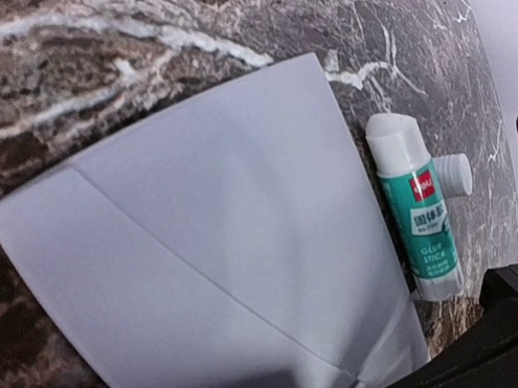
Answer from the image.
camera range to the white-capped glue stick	13 centimeters
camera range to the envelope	8 centimeters
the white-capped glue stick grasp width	2 centimeters
